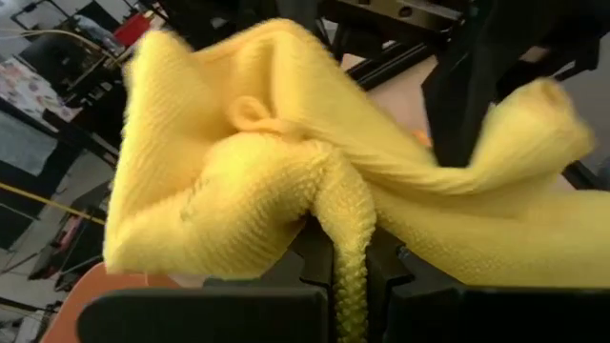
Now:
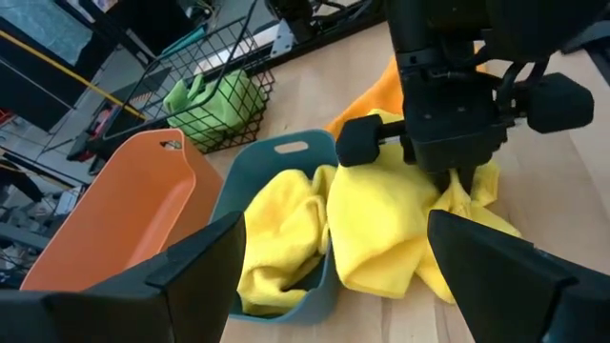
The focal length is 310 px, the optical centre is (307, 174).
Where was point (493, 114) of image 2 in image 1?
moved
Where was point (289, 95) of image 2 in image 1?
hidden
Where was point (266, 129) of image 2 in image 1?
hidden
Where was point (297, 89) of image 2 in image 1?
hidden
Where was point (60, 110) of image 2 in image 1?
[22, 224]
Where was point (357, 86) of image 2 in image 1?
hidden
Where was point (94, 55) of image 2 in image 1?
[59, 164]
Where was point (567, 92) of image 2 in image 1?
moved
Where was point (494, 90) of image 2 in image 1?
moved
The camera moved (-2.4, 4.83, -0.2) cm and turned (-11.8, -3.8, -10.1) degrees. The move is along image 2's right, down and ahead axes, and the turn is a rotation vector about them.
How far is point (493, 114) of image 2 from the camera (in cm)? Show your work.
In image 1: it moved, so can't triangulate
Estimated depth ≈ 18.8 cm
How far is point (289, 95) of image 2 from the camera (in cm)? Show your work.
In image 1: hidden, so can't triangulate
Estimated depth ≈ 58.2 cm
